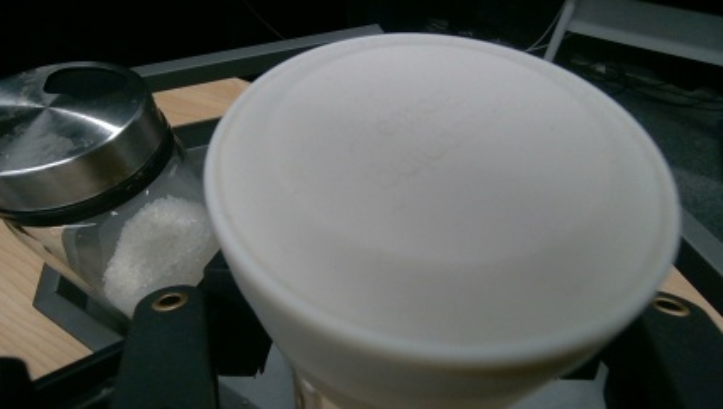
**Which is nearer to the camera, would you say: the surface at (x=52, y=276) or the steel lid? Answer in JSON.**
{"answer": "steel lid"}

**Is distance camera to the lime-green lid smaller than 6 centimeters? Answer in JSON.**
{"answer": null}

